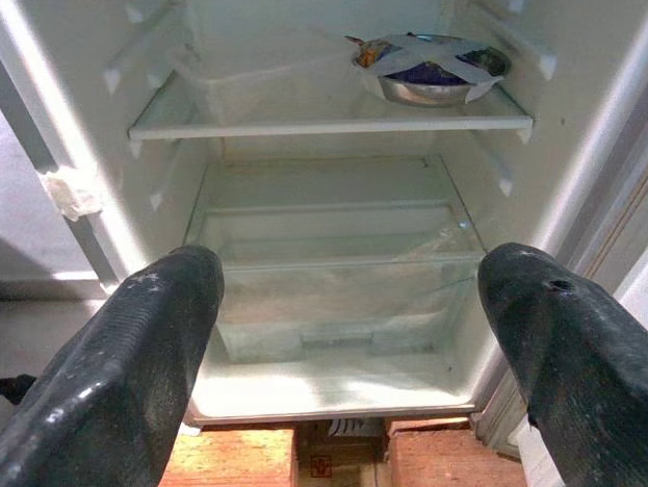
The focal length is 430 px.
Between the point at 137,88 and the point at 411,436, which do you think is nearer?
the point at 137,88

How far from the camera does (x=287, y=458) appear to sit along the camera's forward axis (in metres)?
0.616

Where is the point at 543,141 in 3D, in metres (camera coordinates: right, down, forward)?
(0.196, -0.092, 0.378)

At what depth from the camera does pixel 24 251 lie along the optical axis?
0.930m

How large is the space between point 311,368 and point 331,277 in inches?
7.72

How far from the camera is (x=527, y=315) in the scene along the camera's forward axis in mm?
82

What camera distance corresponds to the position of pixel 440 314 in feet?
2.014

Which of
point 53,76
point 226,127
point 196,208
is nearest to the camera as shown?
point 53,76

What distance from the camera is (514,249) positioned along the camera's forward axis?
95 millimetres

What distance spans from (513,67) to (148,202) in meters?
0.389

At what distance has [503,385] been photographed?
529 mm

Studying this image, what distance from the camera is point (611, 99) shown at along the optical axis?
297mm

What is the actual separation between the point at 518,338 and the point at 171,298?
68 millimetres

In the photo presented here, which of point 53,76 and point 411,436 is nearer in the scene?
point 53,76

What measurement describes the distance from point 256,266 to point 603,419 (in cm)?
47.5

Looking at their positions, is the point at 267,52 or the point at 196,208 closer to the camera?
the point at 267,52

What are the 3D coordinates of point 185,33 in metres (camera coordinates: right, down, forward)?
(-0.175, -0.264, 0.534)

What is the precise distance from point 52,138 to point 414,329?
50.9 centimetres

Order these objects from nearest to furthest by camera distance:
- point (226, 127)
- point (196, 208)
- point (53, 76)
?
point (53, 76)
point (226, 127)
point (196, 208)

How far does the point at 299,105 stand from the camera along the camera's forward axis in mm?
411

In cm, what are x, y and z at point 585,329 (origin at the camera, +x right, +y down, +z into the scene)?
(4.1, 1.4, 6.6)

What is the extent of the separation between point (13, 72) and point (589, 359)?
0.343 meters

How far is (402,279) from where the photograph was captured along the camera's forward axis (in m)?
0.543
